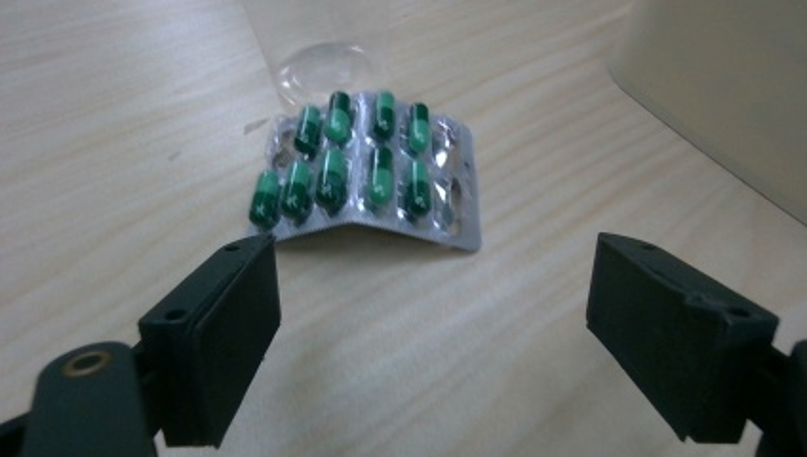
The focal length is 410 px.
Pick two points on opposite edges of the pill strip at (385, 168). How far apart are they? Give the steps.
Real span ≈ 7.4 cm
Edges: (271, 163), (474, 173)
Apparent span = √((474 − 271)² + (173 − 163)²) = 203 px
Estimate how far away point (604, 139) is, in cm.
16.2
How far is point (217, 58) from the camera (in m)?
0.19
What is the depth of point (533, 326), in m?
0.12
